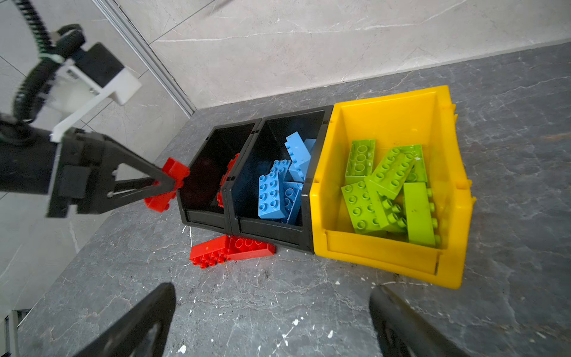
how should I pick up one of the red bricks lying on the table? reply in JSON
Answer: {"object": "red brick on table", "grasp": "pinch across two opposite sides", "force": "moderate", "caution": "avoid catching the neighbouring red brick"}
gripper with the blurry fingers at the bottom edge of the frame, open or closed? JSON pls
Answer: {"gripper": "open"}
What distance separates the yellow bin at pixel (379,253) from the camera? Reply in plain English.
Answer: The distance between the lens and the yellow bin at pixel (379,253) is 7.2 inches.
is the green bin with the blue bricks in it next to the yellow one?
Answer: Yes, but it's black, not green.
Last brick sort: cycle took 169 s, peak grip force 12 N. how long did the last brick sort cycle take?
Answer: The last brick sort cycle took 169 s.
